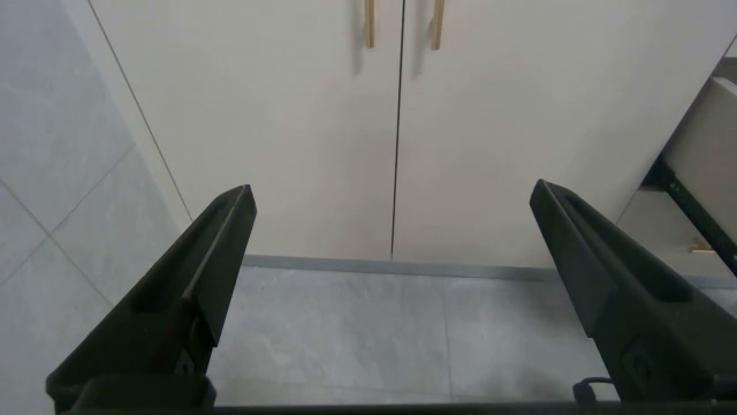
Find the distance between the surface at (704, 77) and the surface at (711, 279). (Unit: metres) 0.547 m
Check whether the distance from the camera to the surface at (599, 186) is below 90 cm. Yes
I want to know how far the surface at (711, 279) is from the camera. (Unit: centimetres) 79.8 cm
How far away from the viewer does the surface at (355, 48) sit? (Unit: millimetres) 483 mm
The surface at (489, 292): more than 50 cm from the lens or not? Yes
